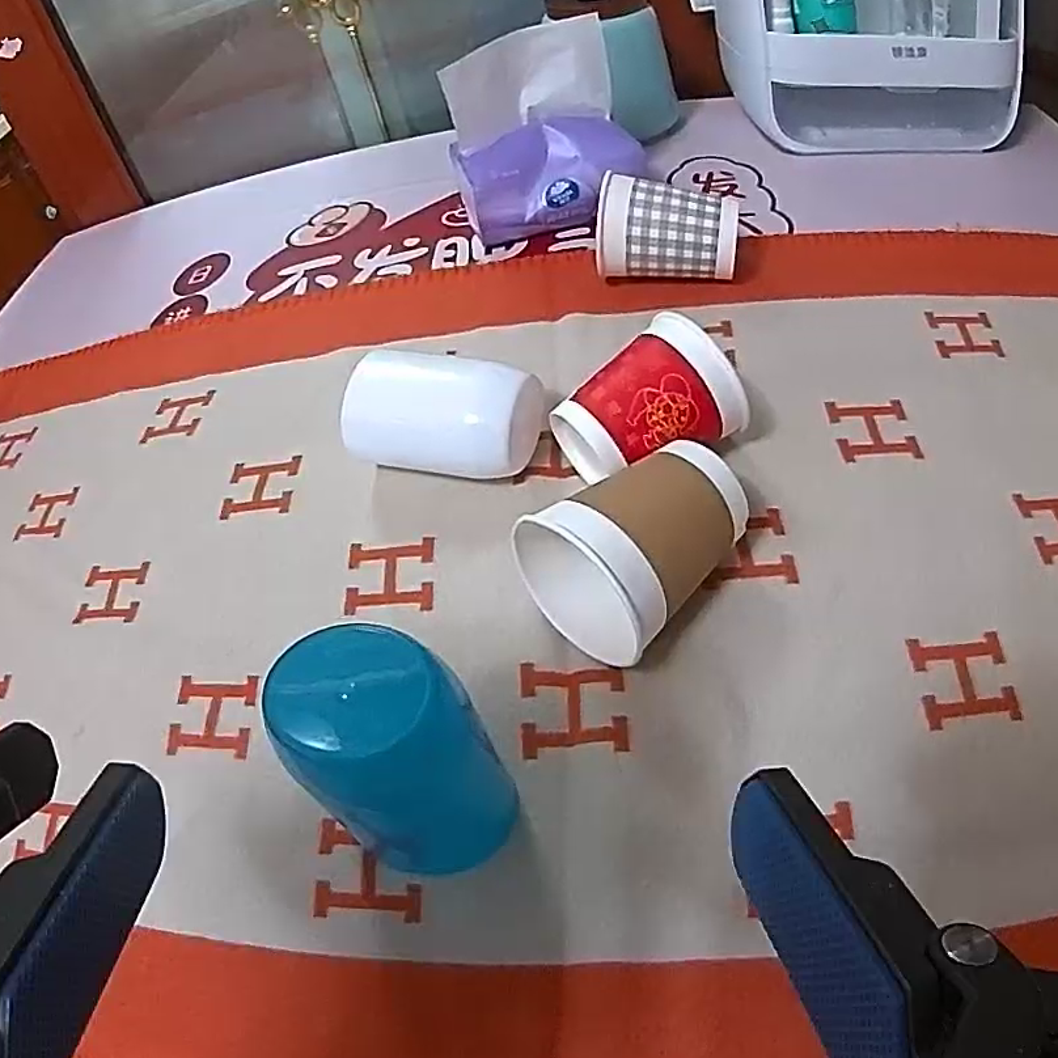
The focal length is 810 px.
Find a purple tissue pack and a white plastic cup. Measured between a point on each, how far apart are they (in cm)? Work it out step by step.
Purple tissue pack: pixel (532, 165), depth ≈ 54.8 cm
White plastic cup: pixel (443, 414), depth ≈ 40.8 cm
Gap across the image ≈ 23.4 cm
Depth gap = 54.8 - 40.8 = 14.0 cm
Distance = √(gap across the image² + depth gap²) = √(23.4² + 14.0²) = 27.3 cm
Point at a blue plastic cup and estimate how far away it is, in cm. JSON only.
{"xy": [388, 754], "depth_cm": 23.9}
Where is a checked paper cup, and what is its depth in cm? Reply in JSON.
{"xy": [669, 227], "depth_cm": 46.2}
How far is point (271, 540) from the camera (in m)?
0.454
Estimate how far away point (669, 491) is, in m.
0.328
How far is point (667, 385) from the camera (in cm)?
36.6
